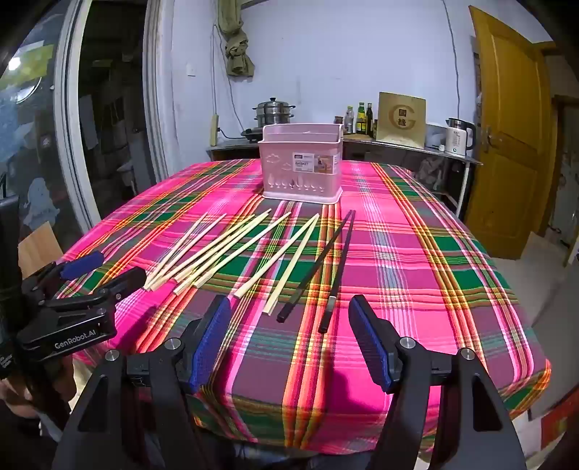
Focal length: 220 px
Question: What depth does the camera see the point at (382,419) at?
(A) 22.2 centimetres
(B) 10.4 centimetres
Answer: B

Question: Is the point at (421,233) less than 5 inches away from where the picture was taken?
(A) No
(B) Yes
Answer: A

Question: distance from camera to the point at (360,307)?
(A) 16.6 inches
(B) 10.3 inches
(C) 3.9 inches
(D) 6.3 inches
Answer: C

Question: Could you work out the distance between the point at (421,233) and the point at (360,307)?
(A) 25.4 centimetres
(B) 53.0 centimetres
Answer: A

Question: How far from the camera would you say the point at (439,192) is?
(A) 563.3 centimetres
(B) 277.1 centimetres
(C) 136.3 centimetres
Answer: C

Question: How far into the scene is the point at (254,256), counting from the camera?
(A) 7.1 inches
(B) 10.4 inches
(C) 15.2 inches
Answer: B

